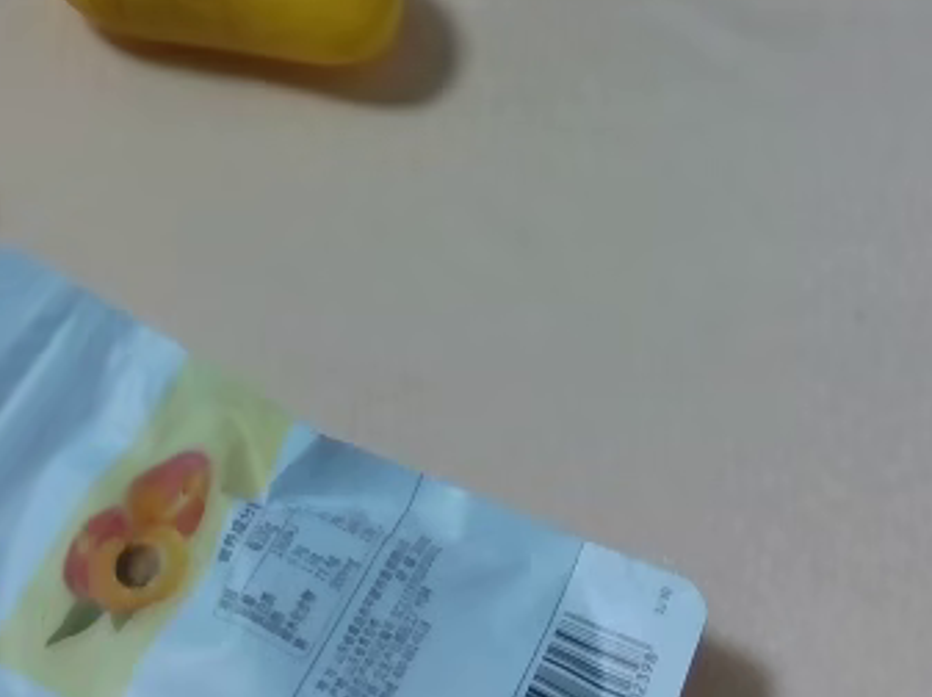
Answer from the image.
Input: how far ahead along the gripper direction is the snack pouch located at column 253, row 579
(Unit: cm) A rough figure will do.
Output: 20 centimetres
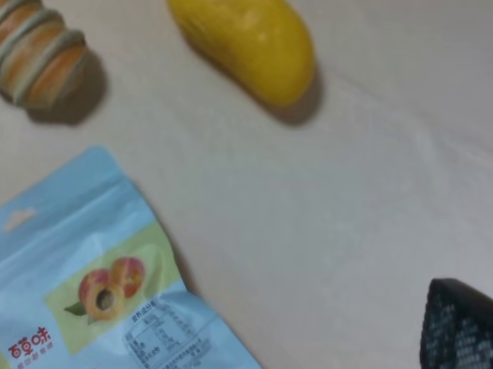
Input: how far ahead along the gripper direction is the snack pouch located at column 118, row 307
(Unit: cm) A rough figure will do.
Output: 17 centimetres
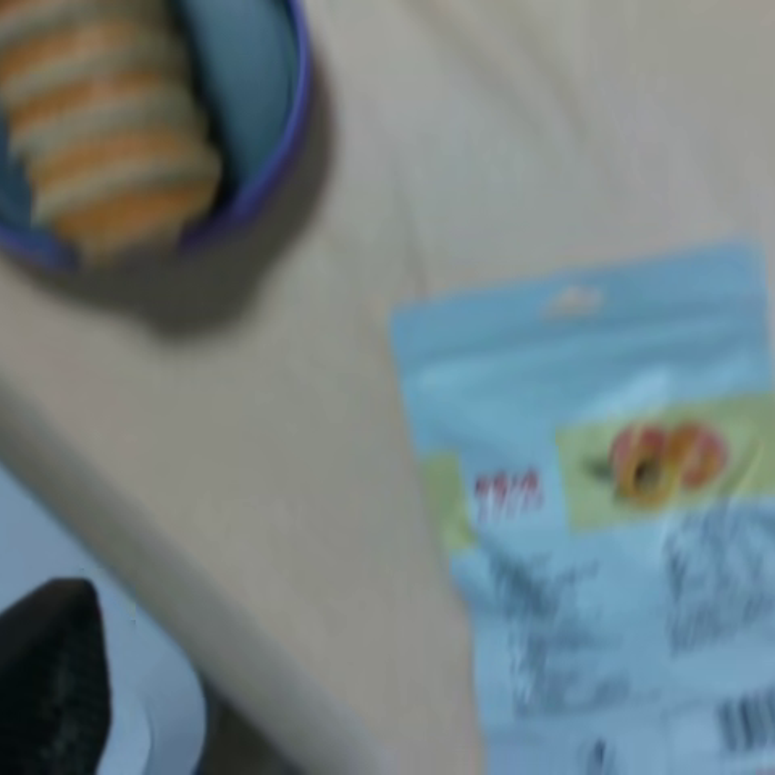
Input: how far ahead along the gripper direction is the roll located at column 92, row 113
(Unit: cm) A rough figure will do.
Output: 21 centimetres
